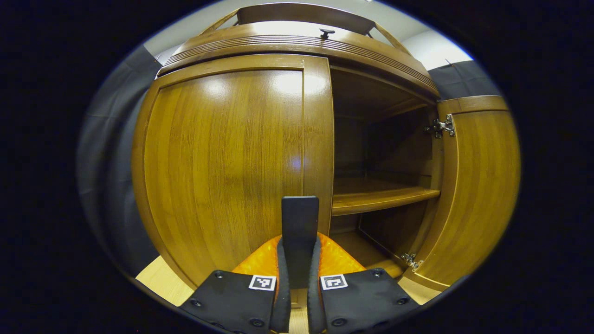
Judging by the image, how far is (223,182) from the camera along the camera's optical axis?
0.472 feet

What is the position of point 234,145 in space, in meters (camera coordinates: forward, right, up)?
(0.142, -0.064, 0.027)

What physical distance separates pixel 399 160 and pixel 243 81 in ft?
1.358

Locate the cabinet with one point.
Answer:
(297, 41)

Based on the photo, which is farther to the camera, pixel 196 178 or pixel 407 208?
pixel 407 208

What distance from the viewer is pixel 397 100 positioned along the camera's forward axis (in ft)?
0.763

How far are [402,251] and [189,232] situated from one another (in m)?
0.490

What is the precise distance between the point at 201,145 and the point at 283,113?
97 mm

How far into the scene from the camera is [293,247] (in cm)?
11.2

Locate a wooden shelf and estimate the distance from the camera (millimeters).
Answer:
(380, 196), 222 millimeters

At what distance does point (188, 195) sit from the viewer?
0.138m

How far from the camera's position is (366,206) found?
18.6 centimetres

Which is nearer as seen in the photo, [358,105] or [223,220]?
[223,220]

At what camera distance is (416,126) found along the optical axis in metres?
0.262

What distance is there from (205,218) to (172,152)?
0.097 m

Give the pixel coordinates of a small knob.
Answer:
[326, 32]

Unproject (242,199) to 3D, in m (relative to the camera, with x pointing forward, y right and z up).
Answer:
(0.149, -0.057, -0.037)

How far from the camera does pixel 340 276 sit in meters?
0.064

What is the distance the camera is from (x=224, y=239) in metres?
0.148

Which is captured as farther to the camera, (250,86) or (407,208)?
(407,208)
